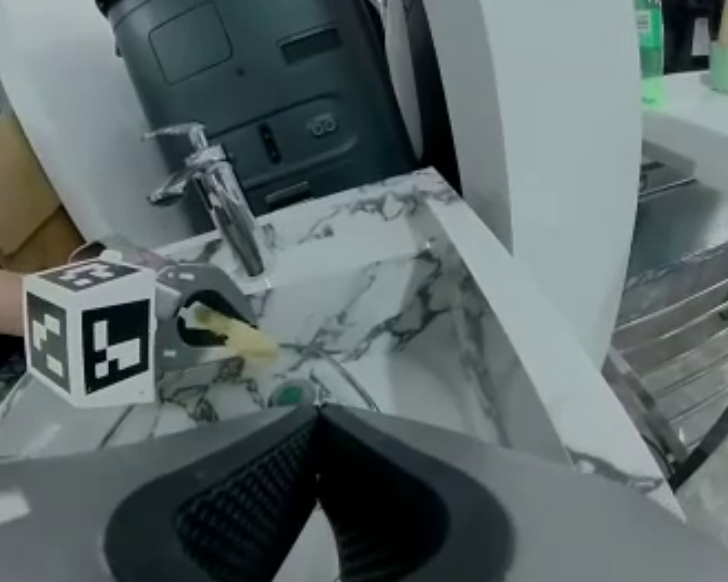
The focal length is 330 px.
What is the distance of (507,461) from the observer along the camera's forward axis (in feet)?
0.262

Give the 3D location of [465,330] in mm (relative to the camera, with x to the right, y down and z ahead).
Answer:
(88, 35, 288)

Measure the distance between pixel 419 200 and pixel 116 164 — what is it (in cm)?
76.4

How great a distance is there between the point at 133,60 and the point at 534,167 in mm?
777

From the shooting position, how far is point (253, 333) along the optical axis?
0.308 m

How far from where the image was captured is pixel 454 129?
55.2 centimetres

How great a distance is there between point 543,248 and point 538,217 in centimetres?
5.4

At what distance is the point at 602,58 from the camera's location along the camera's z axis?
0.990ft

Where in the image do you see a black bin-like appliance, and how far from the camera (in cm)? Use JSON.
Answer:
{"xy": [248, 52], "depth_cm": 51.1}

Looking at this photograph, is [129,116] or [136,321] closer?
[136,321]

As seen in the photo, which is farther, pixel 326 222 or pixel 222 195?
pixel 326 222

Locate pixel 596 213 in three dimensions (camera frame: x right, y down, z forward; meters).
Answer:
(0.339, -0.103, 0.432)

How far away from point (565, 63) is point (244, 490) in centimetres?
46.7

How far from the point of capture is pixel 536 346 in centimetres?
15.5

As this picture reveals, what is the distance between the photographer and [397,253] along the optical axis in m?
0.331

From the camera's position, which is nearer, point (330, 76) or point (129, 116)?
point (330, 76)

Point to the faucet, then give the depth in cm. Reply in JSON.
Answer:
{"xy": [209, 198], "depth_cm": 30.8}

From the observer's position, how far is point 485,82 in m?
0.348

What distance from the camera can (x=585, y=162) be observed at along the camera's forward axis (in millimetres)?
383
